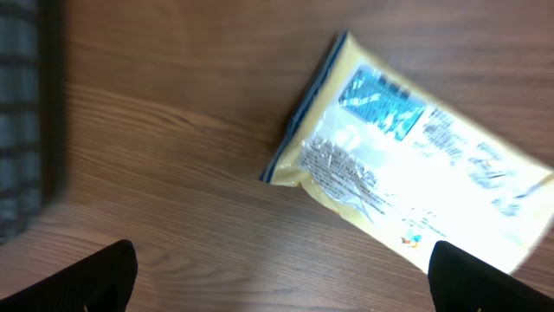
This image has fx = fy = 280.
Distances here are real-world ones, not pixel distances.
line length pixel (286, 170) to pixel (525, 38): 213mm.
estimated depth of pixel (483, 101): 230mm.
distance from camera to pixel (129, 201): 305mm.
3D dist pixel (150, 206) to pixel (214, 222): 73mm.
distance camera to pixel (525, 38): 215mm.
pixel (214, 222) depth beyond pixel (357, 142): 71mm.
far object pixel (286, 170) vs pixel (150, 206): Pixel (150, 206).
